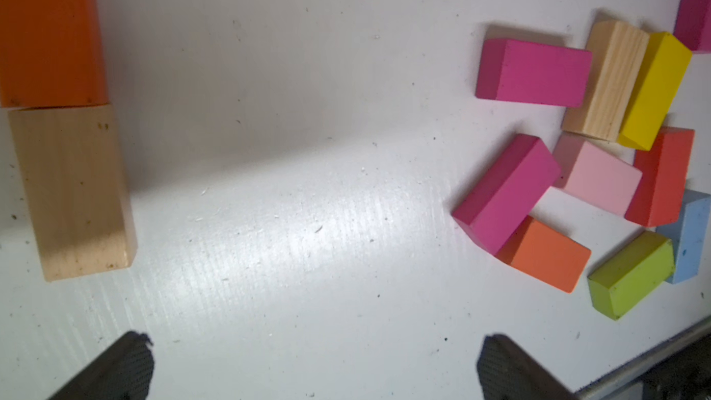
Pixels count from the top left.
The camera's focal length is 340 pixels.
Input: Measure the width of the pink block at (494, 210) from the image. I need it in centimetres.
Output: 3.1 centimetres
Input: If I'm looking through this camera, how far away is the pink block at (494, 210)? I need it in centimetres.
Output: 18.1 centimetres
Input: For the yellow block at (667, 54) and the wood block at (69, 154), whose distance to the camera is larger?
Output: the yellow block
